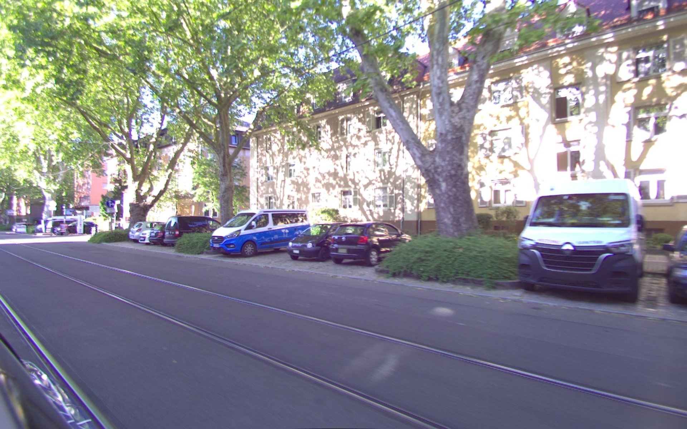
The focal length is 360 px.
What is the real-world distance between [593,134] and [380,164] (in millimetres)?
13141

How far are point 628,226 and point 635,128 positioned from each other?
46.8 feet

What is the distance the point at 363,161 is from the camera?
27419 millimetres

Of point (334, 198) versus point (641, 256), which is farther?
point (334, 198)

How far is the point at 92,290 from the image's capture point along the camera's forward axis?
8.03m

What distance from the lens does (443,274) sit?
8766 millimetres

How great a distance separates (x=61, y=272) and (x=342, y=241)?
8.67m

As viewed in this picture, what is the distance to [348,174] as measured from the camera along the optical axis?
92.8 feet

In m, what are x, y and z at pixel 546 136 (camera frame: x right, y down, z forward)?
(11.25, -4.05, 19.28)

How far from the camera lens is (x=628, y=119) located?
17.1 m

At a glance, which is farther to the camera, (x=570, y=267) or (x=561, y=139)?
(x=561, y=139)

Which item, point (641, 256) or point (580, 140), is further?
point (580, 140)

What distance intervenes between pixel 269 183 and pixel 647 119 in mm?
27985

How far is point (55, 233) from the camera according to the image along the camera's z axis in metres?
38.5

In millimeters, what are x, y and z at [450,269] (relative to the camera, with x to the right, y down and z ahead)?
(2747, 1340, 8738)

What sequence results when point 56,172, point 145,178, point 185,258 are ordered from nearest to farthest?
point 185,258
point 145,178
point 56,172

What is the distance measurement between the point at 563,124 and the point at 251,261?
56.7 feet

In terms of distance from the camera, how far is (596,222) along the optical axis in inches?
265

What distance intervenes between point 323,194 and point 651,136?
20.8 metres

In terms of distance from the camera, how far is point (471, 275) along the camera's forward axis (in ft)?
27.7

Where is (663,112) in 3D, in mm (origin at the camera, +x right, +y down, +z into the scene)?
(15006, -4526, 16480)

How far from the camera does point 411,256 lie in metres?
9.47

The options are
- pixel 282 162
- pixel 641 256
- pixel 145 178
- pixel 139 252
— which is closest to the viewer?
pixel 641 256
